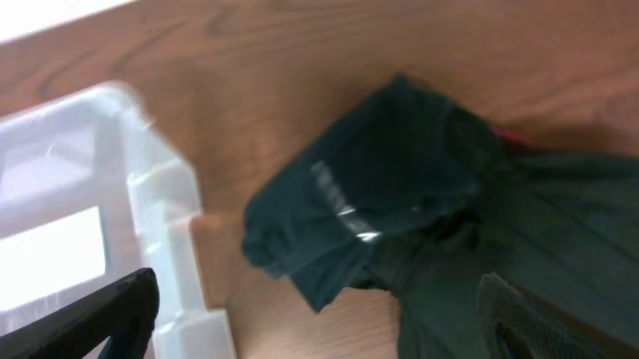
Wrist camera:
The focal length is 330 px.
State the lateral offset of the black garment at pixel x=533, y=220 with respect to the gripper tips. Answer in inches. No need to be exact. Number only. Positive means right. 8
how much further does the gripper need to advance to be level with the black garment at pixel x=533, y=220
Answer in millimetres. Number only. 189
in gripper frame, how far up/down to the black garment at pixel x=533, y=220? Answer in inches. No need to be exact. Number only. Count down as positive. 4
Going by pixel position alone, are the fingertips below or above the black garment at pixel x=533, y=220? below
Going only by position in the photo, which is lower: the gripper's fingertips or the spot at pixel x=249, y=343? the spot at pixel x=249, y=343
